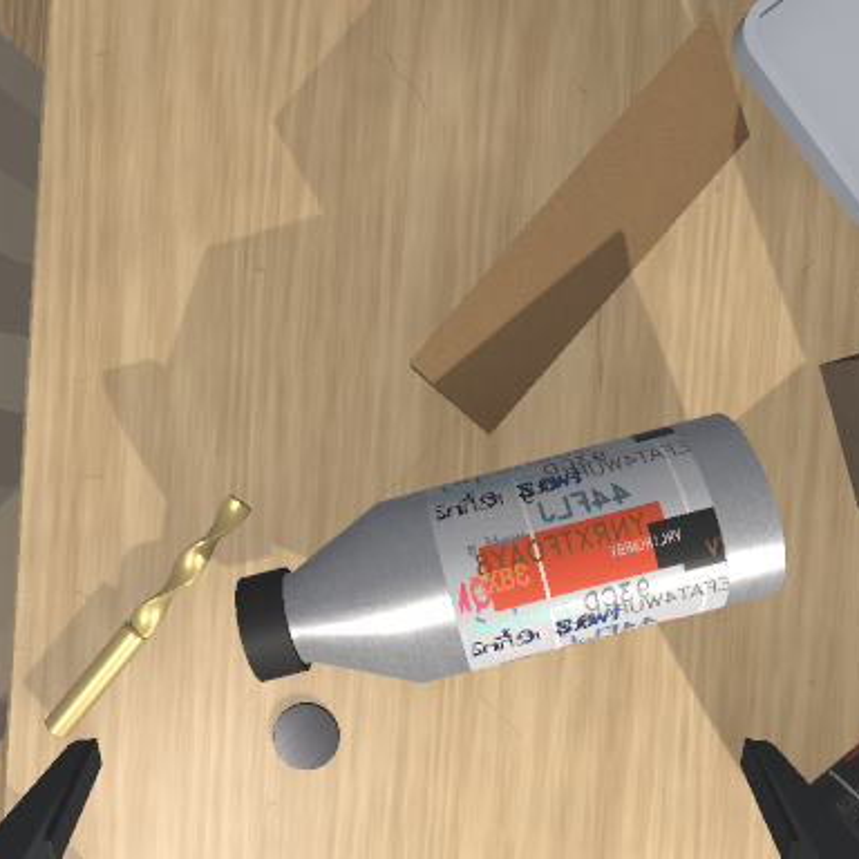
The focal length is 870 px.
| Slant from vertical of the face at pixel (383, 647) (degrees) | 56 |
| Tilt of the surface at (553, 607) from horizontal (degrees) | 22 |
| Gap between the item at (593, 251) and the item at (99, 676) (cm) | 6.7 |
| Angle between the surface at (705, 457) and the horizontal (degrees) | 42 |
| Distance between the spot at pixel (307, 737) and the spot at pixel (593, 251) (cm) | 17.3 |
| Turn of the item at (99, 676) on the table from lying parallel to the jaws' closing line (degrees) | 50 |
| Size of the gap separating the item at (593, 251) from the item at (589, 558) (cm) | 1.8 |
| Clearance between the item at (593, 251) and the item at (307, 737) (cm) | 10.0 |
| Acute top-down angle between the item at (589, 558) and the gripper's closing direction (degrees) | 15 |
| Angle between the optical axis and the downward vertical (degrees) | 1 |
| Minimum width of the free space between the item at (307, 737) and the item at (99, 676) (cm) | 4.7 |
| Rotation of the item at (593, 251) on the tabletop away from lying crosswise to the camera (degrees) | 49 |
